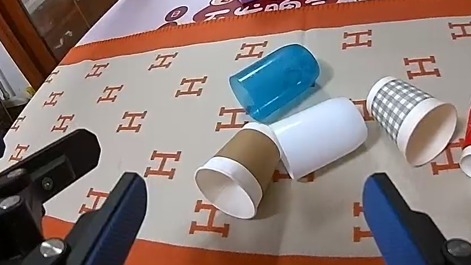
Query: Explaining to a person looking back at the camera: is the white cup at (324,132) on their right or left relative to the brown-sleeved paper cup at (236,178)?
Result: Left.
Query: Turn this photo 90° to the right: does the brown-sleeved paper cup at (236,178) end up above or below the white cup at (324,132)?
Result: Above.
